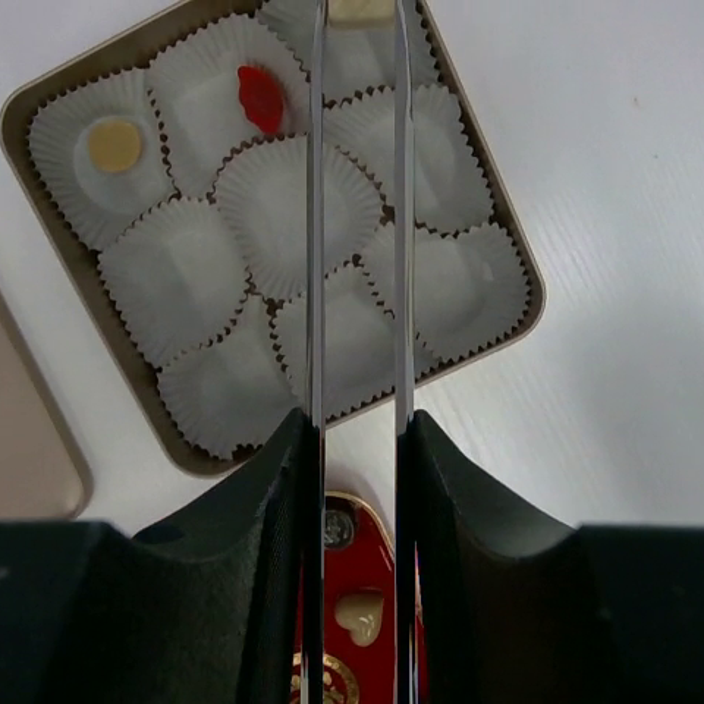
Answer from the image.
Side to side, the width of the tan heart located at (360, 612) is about 1.0 in.
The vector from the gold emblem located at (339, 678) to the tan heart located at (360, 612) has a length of 2.0 in.
